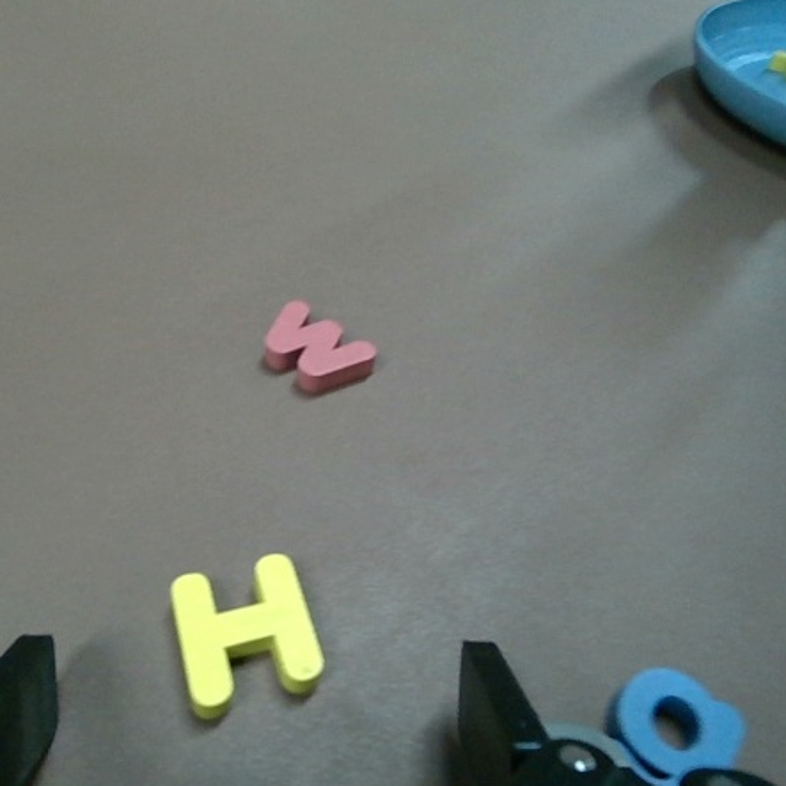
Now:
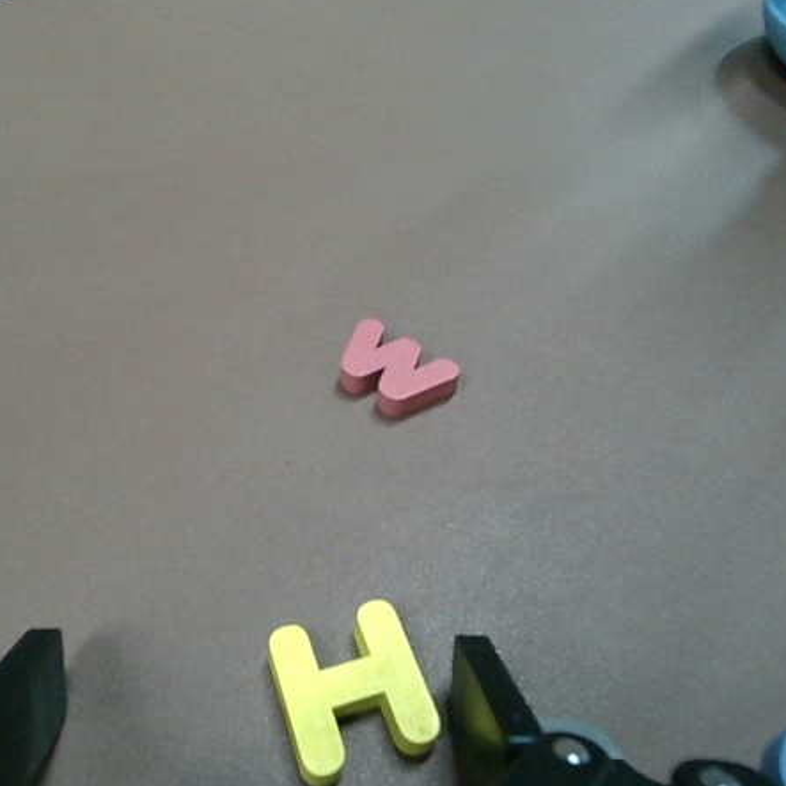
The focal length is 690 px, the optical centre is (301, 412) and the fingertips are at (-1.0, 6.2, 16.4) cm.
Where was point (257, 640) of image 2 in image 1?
[163, 587]
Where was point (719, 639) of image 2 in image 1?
[586, 601]
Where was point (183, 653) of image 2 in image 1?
[93, 595]
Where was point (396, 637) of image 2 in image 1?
[290, 587]
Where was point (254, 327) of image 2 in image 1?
[188, 304]
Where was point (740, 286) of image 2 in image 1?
[646, 292]
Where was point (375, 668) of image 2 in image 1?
[268, 613]
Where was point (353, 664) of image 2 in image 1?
[248, 609]
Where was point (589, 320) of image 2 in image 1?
[504, 314]
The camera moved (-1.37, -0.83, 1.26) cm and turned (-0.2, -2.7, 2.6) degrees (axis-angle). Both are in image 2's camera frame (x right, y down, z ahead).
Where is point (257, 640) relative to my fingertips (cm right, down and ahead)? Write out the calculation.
Same point in image 1: (163, 587)
Lens distortion: small
Without the rotation = (163, 587) rotated by (0.2, 2.7, -2.6) degrees = (205, 588)
Shift in x = 205 − 257 = -52 px
Pixels from centre = 205 − 301 = -96 px
Depth = (focal length × move right − pixels from centre × move ahead) / shift = (690 × (-1.37) − (-96) × 1.26) / (-52) = (-945.3 − (-120.96)) / (-52) = -824.34 / (-52) = 15.9 cm
Right of the camera = (x − centre x) × depth / focal length = (257 − 301) × 15.9 / 690 = -1.0 cm
Down from the camera = (y − centre y) × depth / focal length = (640 − 412) × 15.9 / 690 = 5.3 cm
Offset = (right, down, depth) − fingertips = (-1.0, 5.3, 15.9) − (-1.0, 6.2, 16.4) = (0.0, -0.9, -0.5) cm
Would the fingertips close on that exact spot? maybe
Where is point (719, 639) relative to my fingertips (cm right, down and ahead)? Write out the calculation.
Same point in image 1: (586, 601)
Lens distortion: small
Without the rotation = (586, 601) rotated by (0.2, 2.7, -2.6) degrees = (633, 588)
Shift in x = 633 − 719 = -86 px
Pixels from centre = 633 − 301 = 332 px
Depth = (focal length × move right − pixels from centre × move ahead) / shift = (690 × (-1.37) − 332 × 1.26) / (-86) = (-945.3 − 418.32) / (-86) = -1363.62 / (-86) = 15.9 cm
Right of the camera ≈ 9.8 cm
Down from the camera ≈ 5.3 cm
Offset = (right, down, depth) − fingertips = (9.8, 5.3, 15.9) − (-1.0, 6.2, 16.4) = (10.8, -0.9, -0.5) cm
Would the fingertips close on that exact spot? no
